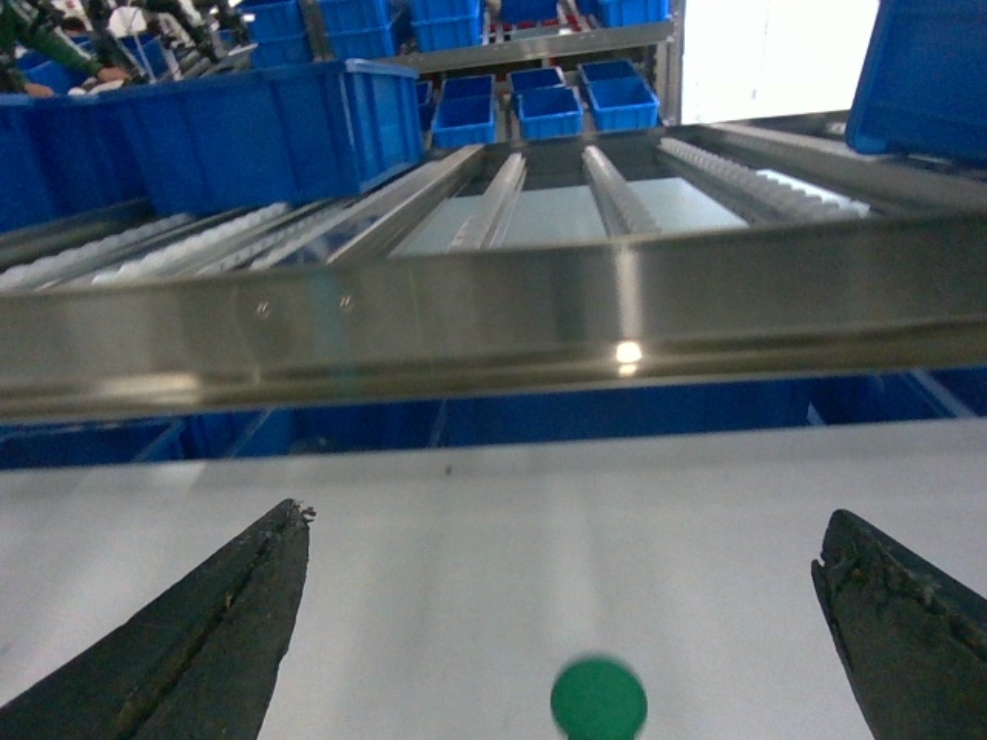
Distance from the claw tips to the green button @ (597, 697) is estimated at 19.1 cm.
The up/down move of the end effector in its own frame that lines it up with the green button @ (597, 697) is 17.1 cm down.
